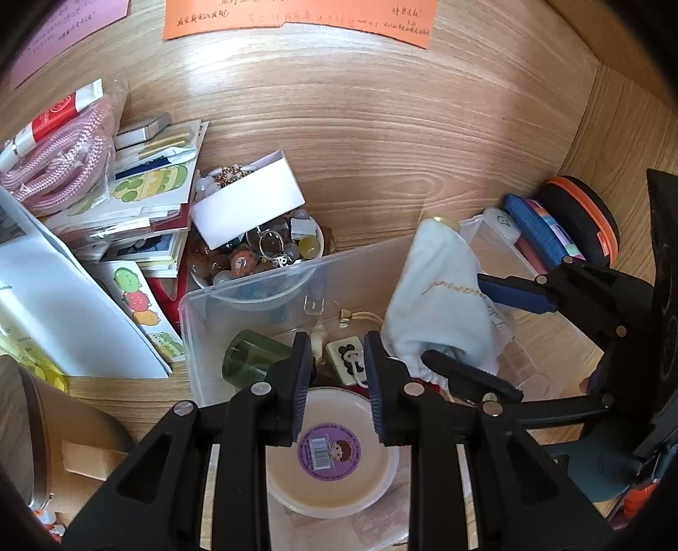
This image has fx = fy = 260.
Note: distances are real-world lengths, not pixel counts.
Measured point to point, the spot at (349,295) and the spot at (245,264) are 86 millimetres apart.
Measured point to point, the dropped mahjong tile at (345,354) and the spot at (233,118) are 196 millimetres apart.
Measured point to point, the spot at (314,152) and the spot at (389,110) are 77 millimetres apart.
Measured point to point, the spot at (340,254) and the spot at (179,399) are 164 millimetres apart.
